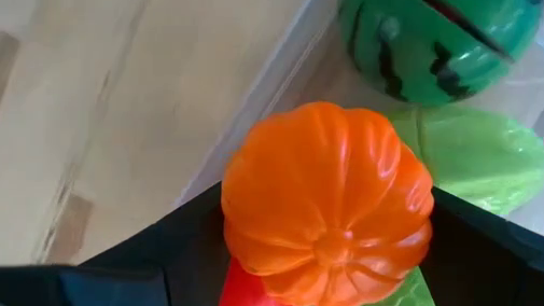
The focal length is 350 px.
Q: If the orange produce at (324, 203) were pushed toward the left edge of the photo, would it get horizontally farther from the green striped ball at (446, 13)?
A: Yes.
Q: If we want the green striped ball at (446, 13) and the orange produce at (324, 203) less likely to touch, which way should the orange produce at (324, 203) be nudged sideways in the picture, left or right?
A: Left.
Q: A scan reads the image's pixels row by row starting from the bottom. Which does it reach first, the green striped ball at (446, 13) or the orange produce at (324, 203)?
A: The orange produce.
